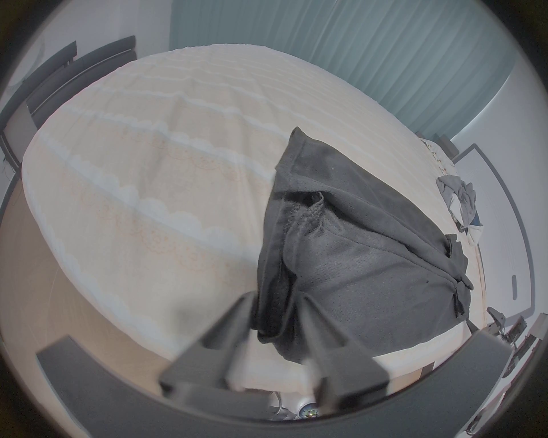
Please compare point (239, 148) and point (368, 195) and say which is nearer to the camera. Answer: point (239, 148)
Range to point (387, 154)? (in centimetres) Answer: 26.9
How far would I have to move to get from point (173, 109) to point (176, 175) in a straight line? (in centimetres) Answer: 11.5
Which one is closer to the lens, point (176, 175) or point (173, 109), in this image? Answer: point (176, 175)
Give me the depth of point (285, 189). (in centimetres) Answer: 13.3
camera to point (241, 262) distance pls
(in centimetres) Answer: 9.4
